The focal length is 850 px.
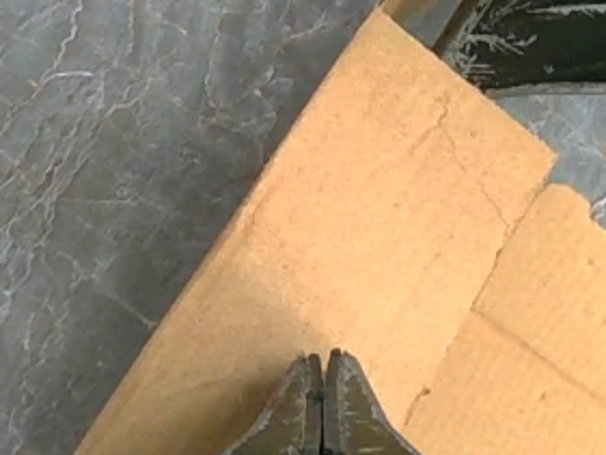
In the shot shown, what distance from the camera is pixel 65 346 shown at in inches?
8.78

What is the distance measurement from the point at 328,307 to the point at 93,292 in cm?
9.6

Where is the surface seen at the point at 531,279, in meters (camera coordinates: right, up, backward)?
(0.073, -0.017, -0.266)

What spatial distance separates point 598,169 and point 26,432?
201 millimetres

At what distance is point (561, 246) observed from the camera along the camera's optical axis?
271 millimetres

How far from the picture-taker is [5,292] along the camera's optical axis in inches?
8.75

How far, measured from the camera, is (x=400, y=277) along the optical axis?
0.528 ft

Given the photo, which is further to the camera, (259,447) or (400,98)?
(400,98)

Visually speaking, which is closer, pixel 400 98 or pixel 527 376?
pixel 400 98

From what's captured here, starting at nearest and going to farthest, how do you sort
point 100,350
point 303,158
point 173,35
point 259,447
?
point 259,447 < point 303,158 < point 100,350 < point 173,35

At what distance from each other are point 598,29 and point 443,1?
41 millimetres

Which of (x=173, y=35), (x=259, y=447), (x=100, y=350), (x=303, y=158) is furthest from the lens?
(x=173, y=35)

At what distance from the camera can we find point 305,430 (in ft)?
0.35

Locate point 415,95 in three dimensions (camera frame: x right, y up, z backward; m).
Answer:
(0.022, 0.026, -0.169)

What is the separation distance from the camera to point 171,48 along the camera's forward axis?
0.834ft

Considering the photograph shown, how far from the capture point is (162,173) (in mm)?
243

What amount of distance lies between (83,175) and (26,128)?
0.065 feet

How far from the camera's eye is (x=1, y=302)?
0.22 m

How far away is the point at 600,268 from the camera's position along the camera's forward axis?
0.27 meters

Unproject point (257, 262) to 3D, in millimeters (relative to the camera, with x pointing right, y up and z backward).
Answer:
(-8, -6, -153)

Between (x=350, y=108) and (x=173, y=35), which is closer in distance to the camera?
(x=350, y=108)

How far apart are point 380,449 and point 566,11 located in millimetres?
150

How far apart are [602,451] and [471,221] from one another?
128mm
